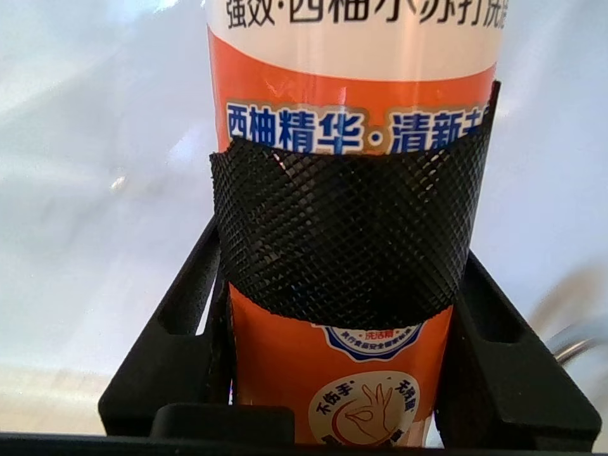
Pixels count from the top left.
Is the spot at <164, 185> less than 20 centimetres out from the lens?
Nope.
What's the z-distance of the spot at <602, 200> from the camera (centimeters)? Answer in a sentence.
I'd estimate 38.5 centimetres.
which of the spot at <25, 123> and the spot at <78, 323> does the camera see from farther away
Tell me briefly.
Farther: the spot at <78, 323>
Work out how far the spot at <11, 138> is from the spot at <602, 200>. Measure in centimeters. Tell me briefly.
Just about 52.1 centimetres.
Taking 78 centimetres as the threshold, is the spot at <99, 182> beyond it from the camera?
Nope.
